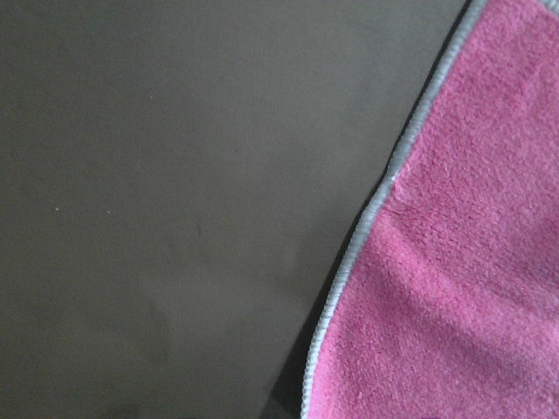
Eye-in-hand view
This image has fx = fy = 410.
### How far off is the spot at (522, 199) from the spot at (428, 72) (m)?
0.076 m

### Measure the spot at (297, 274) to the spot at (325, 395), straight line. Use m.
0.060 m

### What is the distance between the camera and the spot at (444, 278) (m)?
0.194 m

### Check whether the distance from the camera to the spot at (297, 274) is below 0.08 m. Answer yes or no.
no

### What depth would a depth sensor at the camera report for the spot at (31, 175) (m)?
0.169 m

### The spot at (167, 143) to the spot at (31, 175), how far (m)?
0.057 m

